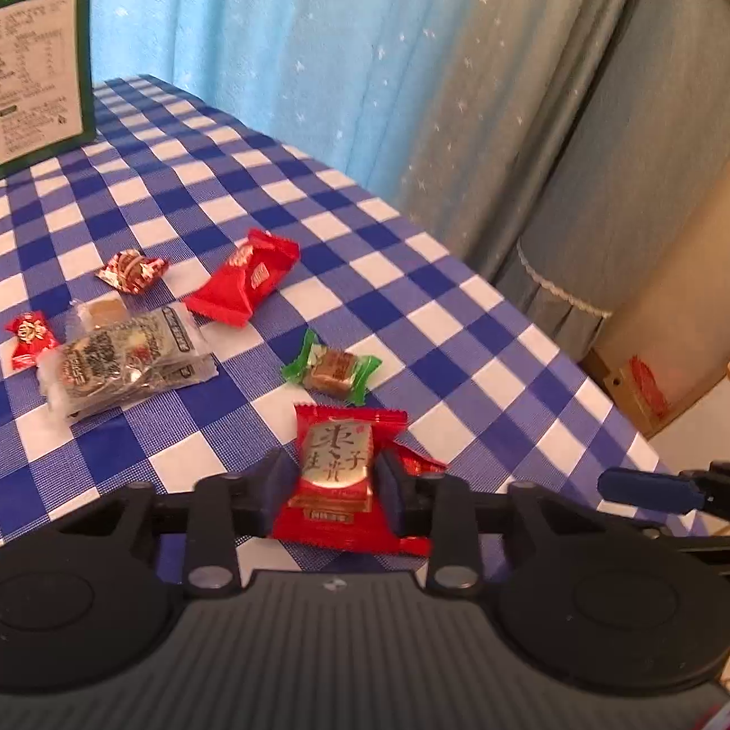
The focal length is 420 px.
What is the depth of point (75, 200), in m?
0.267
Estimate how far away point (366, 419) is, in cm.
15.9
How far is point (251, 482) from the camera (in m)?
0.103
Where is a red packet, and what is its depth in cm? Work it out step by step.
Position in the image: (259, 264)
Edge pixels: (227, 260), (264, 297)
Size in pixels = sqrt((264 - 227)^2 + (297 - 260)^2) = 52 px
Actual size: about 3.0 cm
Distance = focal length * actual size / size in pixels = 420 * 3.0 / 52 = 24.2 cm
